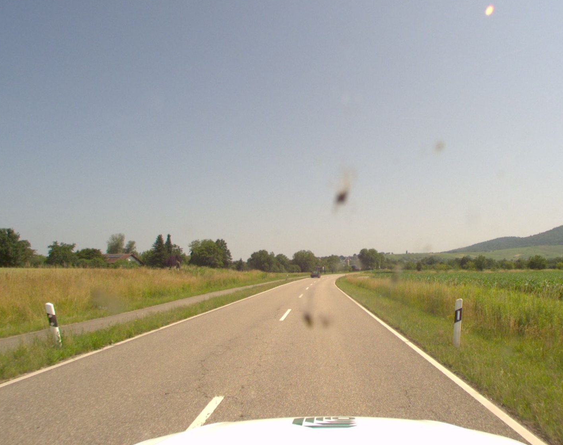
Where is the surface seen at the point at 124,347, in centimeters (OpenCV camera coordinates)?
(-327, 262, 821)

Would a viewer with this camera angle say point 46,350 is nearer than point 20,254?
Yes

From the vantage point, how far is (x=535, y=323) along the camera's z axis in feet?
26.2

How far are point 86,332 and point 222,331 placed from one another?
3076 mm

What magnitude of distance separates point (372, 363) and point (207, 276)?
3286 cm

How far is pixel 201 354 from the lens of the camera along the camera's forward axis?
7167 millimetres

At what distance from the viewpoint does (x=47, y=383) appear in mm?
5541

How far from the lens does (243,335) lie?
923 cm

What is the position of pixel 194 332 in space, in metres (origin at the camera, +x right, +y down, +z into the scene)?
(-2.23, 2.86, 10.04)

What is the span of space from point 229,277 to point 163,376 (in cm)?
3928

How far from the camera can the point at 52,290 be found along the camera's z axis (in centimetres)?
1693

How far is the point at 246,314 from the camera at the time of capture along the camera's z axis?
560 inches

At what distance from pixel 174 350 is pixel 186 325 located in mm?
3889

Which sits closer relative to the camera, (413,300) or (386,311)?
(386,311)

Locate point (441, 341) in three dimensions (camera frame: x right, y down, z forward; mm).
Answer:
(3261, 2382, 7294)

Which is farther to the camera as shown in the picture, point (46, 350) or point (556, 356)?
point (46, 350)

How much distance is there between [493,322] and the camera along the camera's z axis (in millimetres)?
8767

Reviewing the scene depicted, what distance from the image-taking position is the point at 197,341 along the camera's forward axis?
849cm

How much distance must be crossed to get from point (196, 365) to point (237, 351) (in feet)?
3.96

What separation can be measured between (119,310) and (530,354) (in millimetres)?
16685

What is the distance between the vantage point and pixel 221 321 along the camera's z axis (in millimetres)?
12348

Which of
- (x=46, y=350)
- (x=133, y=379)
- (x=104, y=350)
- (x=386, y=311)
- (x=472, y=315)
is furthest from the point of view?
(x=386, y=311)

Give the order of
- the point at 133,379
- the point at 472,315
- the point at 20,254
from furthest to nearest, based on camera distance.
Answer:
the point at 20,254 > the point at 472,315 > the point at 133,379
